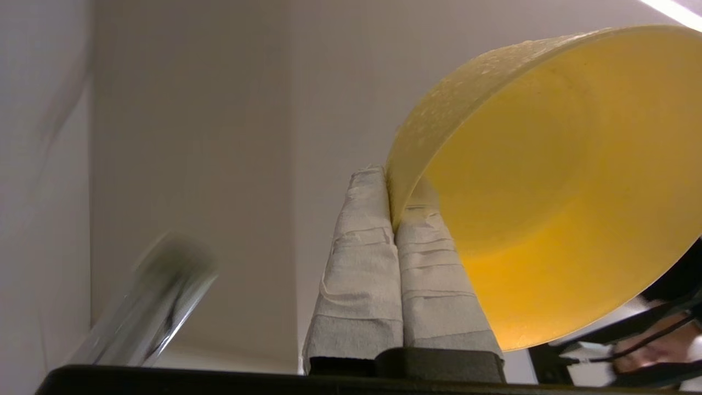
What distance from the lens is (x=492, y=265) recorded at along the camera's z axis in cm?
19.4

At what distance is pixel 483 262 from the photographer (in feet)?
0.638

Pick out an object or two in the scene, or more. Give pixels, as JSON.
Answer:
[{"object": "yellow-green bowl", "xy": [548, 186]}]
